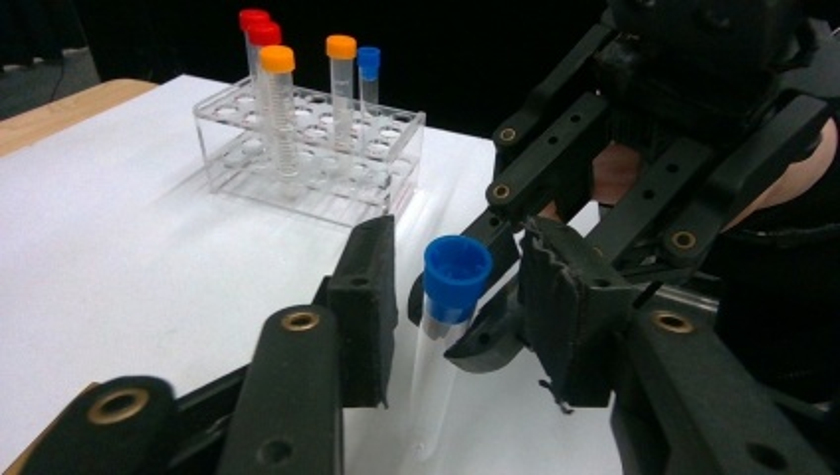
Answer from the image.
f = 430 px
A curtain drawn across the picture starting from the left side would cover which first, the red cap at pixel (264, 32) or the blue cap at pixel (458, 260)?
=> the red cap
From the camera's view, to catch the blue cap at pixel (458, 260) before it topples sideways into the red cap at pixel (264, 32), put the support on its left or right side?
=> left
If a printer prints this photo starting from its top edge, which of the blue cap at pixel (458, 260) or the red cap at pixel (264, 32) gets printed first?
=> the red cap
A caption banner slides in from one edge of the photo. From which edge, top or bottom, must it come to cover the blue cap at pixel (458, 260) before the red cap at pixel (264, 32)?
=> bottom
